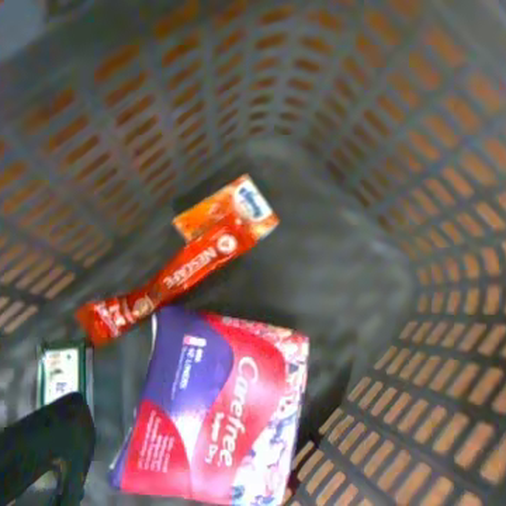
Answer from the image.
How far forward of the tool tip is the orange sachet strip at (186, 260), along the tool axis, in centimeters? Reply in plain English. Along the tool axis, the orange sachet strip at (186, 260) sits beyond the tool tip by 25.6 centimeters.
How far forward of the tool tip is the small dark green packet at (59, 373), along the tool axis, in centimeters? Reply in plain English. Along the tool axis, the small dark green packet at (59, 373) sits beyond the tool tip by 19.5 centimeters.
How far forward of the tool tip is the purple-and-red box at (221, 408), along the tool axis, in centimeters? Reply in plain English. Along the tool axis, the purple-and-red box at (221, 408) sits beyond the tool tip by 17.6 centimeters.
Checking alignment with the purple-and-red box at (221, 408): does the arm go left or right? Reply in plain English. In this image, the purple-and-red box at (221, 408) sits on the gripper's left.
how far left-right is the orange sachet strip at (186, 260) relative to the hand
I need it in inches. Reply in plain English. To line the gripper up with the orange sachet strip at (186, 260), it needs to move 4.2 inches to the left.
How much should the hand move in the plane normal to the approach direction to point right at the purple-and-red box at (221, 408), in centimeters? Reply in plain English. To line the gripper up with the purple-and-red box at (221, 408) in its own frame, it should move 7.1 centimeters to the left and 17.3 centimeters down.
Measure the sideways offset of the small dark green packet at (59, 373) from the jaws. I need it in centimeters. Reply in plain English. The lateral move that lines the hand up with the small dark green packet at (59, 373) is 19.5 centimeters to the left.
